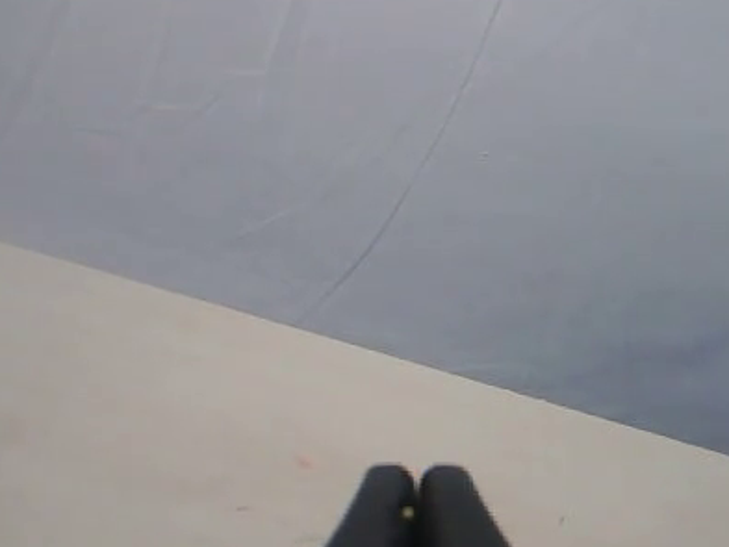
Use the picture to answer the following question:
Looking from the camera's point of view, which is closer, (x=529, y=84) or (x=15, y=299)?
(x=15, y=299)

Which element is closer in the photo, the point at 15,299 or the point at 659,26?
the point at 15,299

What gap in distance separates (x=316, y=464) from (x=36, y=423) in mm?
157

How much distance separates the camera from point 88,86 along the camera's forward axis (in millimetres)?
773

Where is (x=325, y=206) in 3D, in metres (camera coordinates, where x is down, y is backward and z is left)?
(-0.059, -0.811, 0.034)

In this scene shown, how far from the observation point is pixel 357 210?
81.2 centimetres

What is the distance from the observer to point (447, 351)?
0.853m

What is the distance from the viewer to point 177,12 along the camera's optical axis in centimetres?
75.8

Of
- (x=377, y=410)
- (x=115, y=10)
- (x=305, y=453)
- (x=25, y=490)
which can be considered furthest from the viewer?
(x=115, y=10)

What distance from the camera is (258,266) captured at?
0.825 m

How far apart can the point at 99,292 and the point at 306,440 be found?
213 millimetres

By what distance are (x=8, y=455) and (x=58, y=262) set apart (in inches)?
10.15

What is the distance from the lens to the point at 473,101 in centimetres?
78.4

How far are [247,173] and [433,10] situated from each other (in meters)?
0.210

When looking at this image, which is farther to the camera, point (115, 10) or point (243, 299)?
point (243, 299)

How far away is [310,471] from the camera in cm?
53.7

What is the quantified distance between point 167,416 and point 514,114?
409 millimetres

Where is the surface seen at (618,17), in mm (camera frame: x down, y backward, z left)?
(-215, -762, -213)

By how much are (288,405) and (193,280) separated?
263mm

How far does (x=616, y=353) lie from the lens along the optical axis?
85.3cm

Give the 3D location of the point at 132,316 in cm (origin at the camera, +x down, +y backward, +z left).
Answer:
(3.0, -66.0, 16.5)

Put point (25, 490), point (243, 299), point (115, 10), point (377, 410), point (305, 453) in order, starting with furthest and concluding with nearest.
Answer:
point (243, 299), point (115, 10), point (377, 410), point (305, 453), point (25, 490)

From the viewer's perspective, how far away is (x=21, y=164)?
78.8 centimetres
